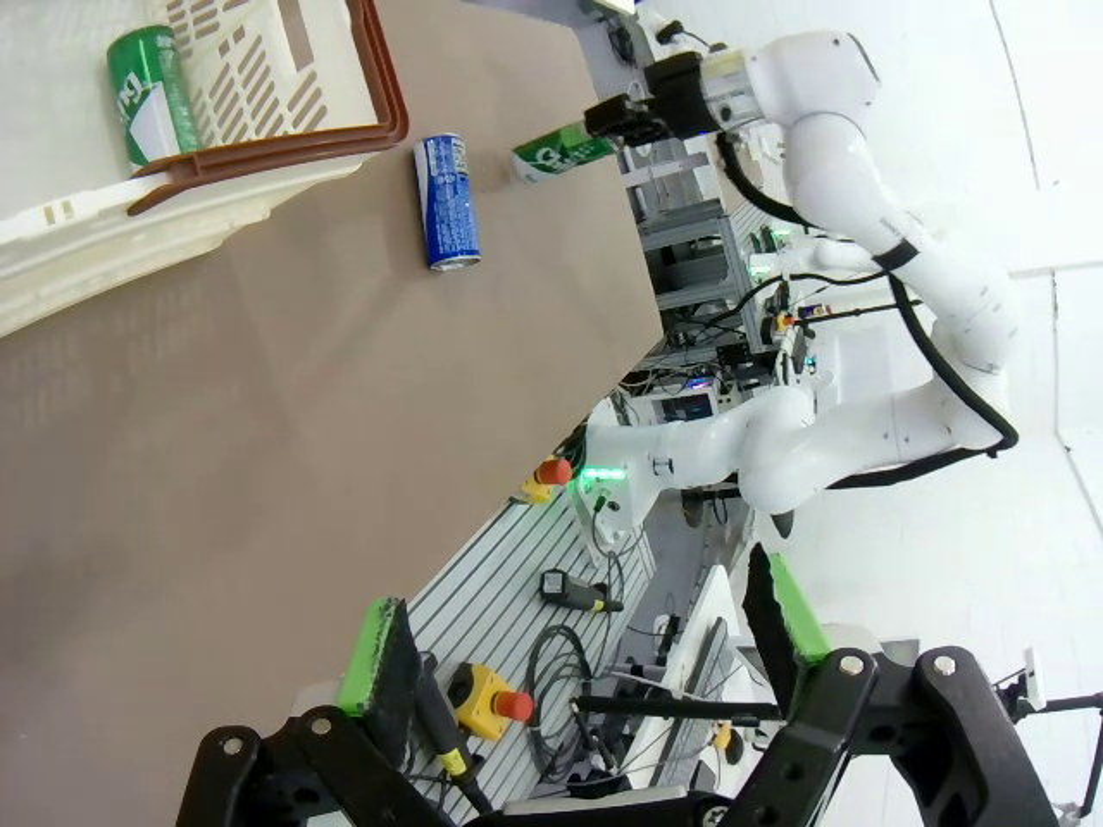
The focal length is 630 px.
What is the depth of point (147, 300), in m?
0.36
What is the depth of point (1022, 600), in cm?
268.6
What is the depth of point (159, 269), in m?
0.37
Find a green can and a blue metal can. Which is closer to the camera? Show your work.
Green can: at (143, 59), depth: about 29.7 cm
Blue metal can: at (442, 154), depth: about 57.5 cm
Comparison: 29.7 < 57.5
Closer to the camera: green can
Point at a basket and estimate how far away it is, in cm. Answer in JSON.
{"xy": [293, 85], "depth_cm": 31.0}
